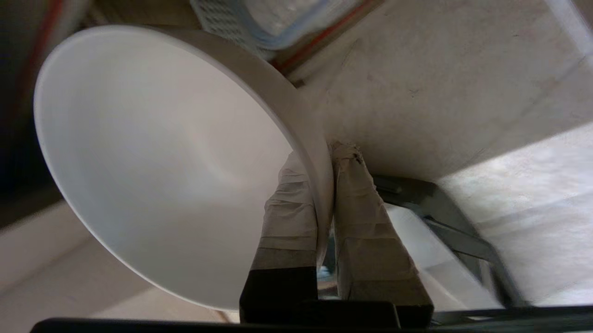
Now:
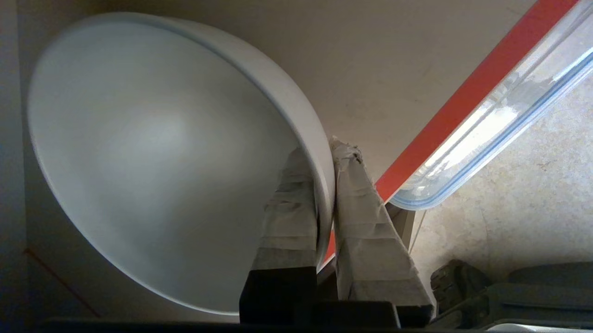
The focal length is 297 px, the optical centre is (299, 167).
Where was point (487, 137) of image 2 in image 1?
out of view
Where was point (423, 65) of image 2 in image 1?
out of view
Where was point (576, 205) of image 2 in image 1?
[423, 133]
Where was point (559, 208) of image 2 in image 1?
[411, 133]
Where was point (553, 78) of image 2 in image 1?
out of view
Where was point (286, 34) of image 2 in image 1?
out of view
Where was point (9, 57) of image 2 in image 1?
out of view
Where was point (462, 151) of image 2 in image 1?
out of view
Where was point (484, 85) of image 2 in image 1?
out of view
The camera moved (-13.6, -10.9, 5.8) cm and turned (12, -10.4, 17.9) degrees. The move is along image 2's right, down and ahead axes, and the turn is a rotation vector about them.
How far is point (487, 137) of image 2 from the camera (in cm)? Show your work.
In image 1: out of view, so can't triangulate
Depth by eye ≈ 27.6 cm
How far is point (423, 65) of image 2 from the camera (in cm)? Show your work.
In image 1: out of view, so can't triangulate
Depth by eye ≈ 10.6 cm
